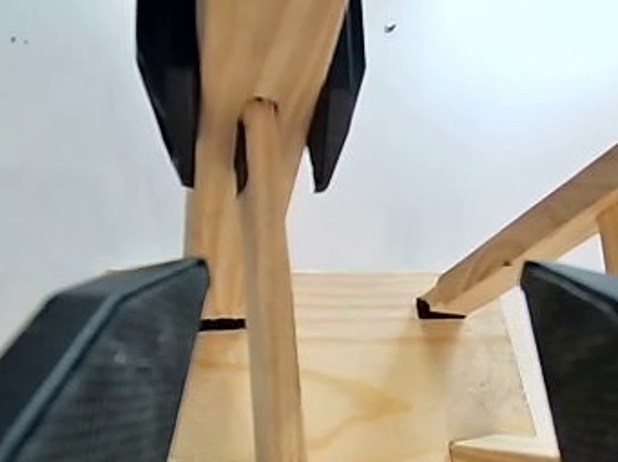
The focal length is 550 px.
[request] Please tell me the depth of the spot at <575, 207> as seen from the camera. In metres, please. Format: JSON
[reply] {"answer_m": 0.210}
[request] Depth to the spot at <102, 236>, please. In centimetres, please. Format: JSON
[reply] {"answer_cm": 28.4}
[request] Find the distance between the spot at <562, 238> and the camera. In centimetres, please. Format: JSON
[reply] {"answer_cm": 22.0}
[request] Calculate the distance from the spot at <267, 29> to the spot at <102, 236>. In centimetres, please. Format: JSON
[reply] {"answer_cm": 17.5}
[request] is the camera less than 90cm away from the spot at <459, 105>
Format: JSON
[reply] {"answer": true}
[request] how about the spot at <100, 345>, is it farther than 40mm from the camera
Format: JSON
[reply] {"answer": true}
